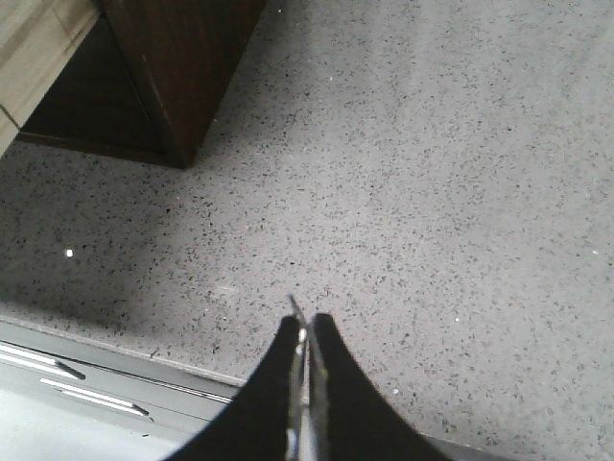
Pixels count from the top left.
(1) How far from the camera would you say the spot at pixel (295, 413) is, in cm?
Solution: 7.5 centimeters.
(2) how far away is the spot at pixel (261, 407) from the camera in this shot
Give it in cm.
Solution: 7.5 centimeters.
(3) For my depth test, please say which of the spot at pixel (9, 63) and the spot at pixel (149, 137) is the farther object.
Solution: The spot at pixel (149, 137).
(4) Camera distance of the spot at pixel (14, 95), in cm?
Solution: 18.7 centimeters.
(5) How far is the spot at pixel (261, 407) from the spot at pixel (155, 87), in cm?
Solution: 22.4 centimeters.
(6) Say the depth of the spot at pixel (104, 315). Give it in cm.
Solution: 27.1 centimeters.
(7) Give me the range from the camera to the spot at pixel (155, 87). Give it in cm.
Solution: 25.9 centimeters.
